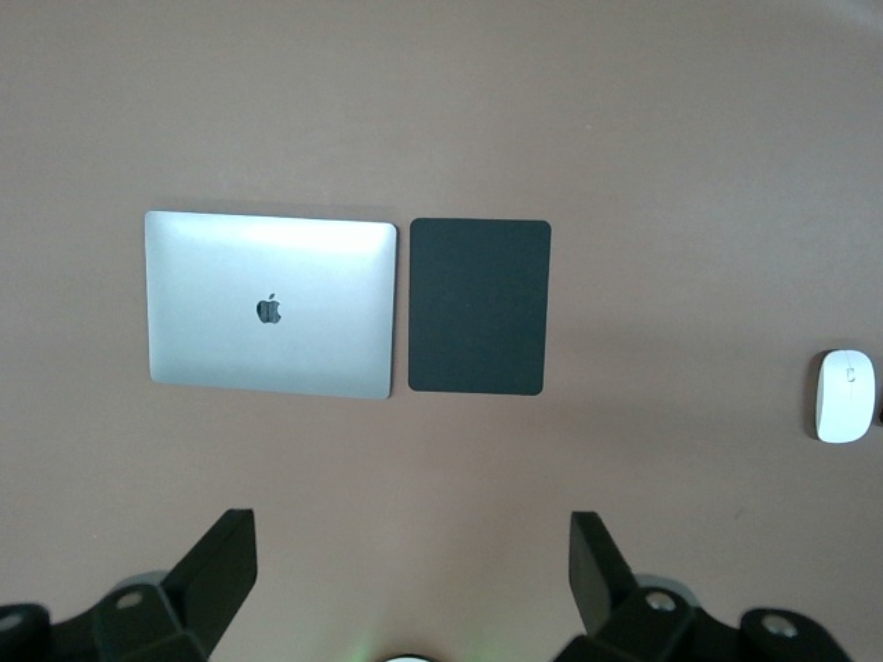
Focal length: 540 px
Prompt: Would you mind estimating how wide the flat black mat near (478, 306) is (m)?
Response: 0.164 m

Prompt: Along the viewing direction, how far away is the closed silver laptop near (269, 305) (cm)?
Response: 64.4 cm

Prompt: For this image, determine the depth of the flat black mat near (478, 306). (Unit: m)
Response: 0.638 m

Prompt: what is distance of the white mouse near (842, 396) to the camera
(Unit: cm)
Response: 61.0 cm

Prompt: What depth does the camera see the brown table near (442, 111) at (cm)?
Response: 60.5 cm

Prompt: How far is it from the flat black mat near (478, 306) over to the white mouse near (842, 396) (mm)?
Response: 432 mm

